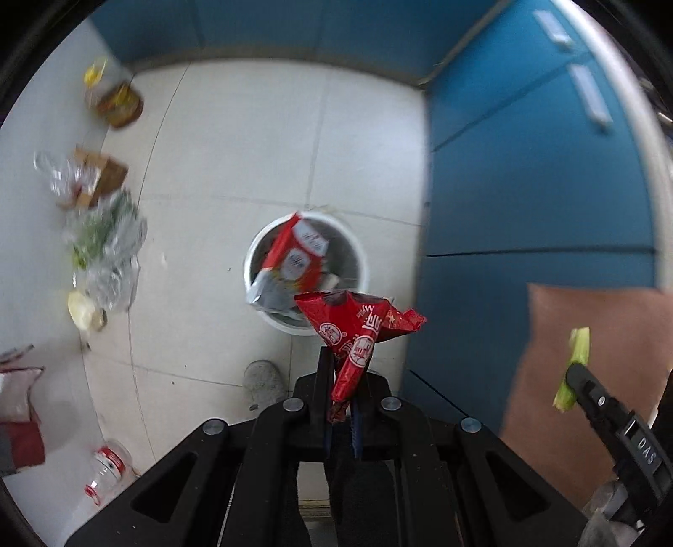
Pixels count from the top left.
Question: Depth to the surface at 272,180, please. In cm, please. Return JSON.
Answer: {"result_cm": 72.4}

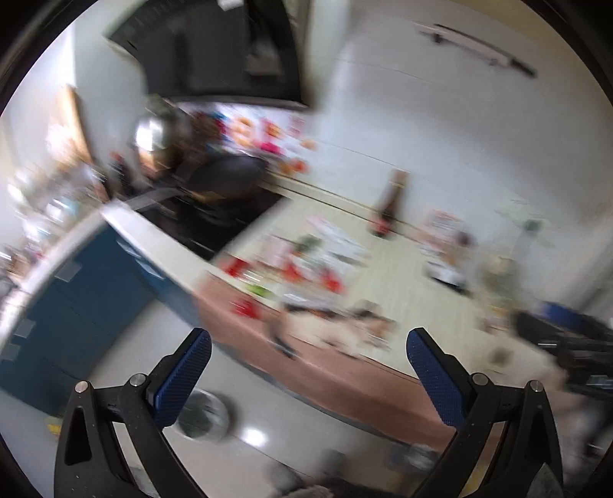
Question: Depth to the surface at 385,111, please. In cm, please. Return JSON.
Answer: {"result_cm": 55.4}

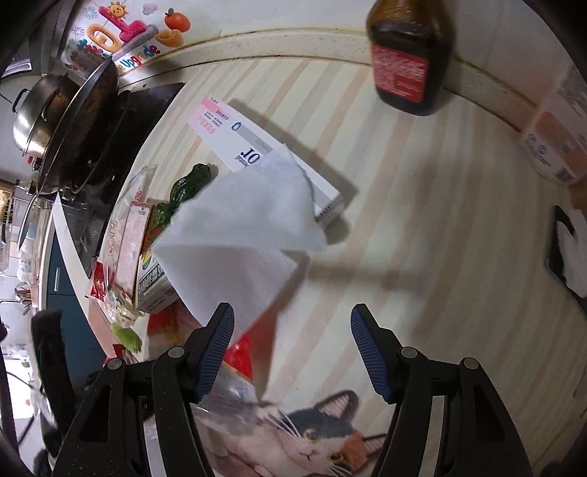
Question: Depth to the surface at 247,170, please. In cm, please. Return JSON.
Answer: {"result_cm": 16.9}

